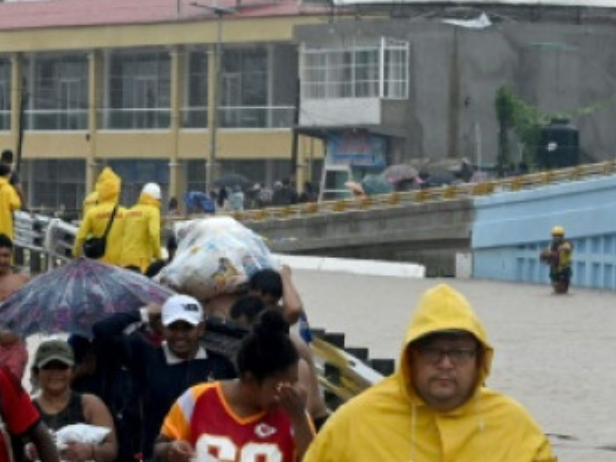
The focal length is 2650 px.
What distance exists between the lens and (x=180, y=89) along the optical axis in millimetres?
69511

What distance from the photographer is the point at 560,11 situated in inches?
2877

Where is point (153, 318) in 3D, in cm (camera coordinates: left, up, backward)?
(69, -39, -1177)

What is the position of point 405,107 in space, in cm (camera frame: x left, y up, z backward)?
(-233, 296, -6371)

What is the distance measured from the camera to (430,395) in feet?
20.5

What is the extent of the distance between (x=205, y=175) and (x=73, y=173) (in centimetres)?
535

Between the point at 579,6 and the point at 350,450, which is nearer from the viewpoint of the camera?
the point at 350,450

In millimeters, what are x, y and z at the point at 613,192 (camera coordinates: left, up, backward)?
(-5351, 667, -46834)

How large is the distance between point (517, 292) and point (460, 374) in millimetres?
39018

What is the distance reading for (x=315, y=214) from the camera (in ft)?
174

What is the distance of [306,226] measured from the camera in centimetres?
5284

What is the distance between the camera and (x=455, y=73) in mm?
64454

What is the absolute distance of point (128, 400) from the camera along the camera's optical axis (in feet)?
42.6

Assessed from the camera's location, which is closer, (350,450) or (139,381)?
(350,450)

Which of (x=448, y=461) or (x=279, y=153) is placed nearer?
(x=448, y=461)

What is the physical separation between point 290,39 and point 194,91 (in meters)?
3.86

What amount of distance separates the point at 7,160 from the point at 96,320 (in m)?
16.0

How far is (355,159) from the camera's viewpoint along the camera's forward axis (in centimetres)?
6553

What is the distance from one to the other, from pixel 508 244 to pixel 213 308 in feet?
123

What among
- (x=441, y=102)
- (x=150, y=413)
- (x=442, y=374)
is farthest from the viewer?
(x=441, y=102)

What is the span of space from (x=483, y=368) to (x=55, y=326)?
23.2ft

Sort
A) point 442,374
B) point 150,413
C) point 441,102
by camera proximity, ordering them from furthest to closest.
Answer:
point 441,102 > point 150,413 > point 442,374

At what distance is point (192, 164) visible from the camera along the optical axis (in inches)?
2770
